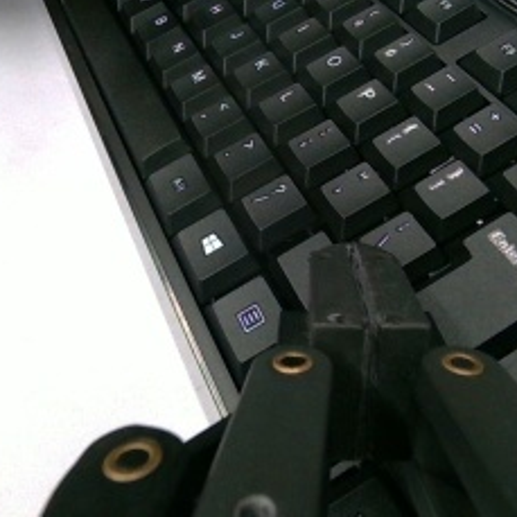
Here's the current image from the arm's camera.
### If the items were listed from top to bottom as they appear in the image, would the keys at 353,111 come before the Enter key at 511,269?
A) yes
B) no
A

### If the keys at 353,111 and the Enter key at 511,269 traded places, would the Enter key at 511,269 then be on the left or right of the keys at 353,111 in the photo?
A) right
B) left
B

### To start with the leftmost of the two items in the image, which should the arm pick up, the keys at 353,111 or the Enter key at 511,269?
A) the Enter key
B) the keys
B

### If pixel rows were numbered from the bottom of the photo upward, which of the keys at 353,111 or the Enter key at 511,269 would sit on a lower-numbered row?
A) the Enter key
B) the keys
A

